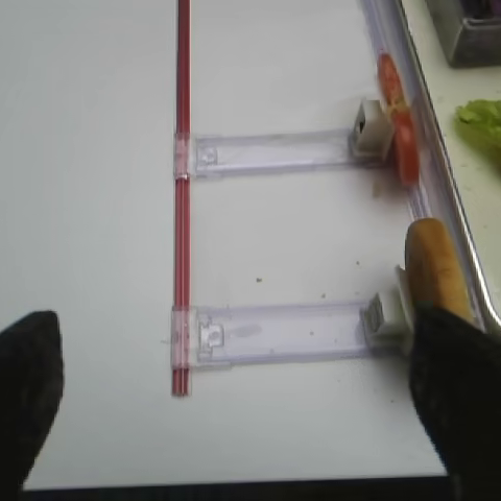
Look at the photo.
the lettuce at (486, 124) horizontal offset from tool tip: Right 17.9 centimetres.
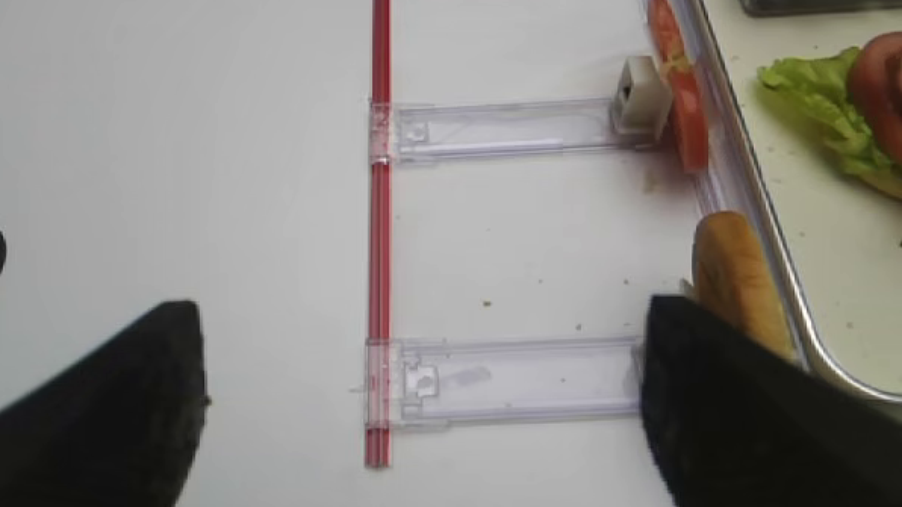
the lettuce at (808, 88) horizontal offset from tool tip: Right 20.3 centimetres.
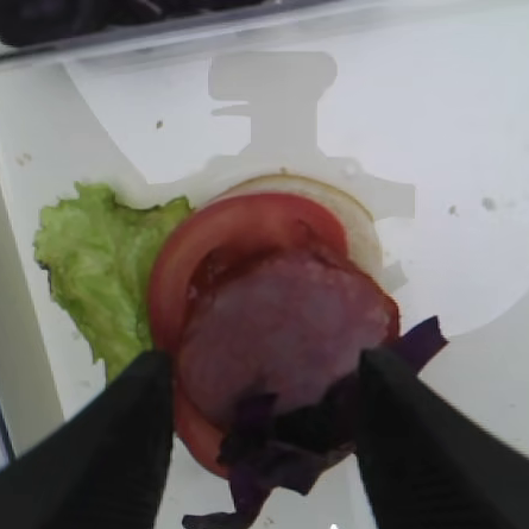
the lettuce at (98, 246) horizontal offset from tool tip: Left 5.3 centimetres.
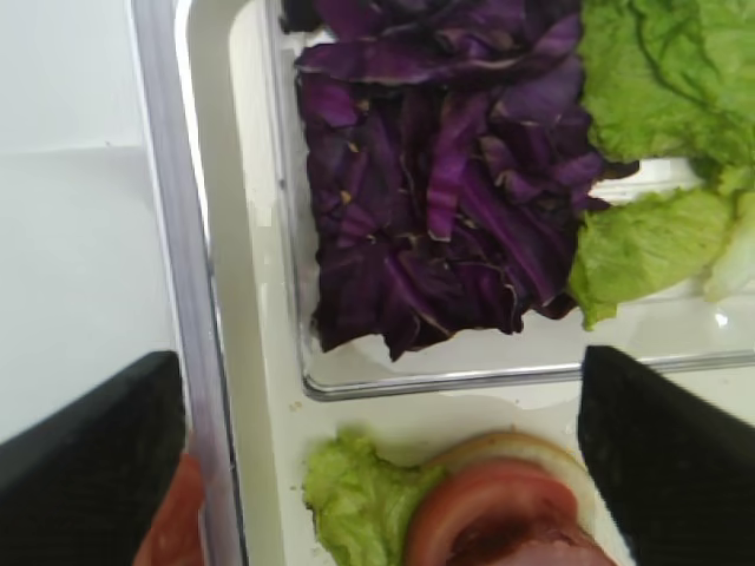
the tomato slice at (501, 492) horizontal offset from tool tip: Right 4.1 centimetres.
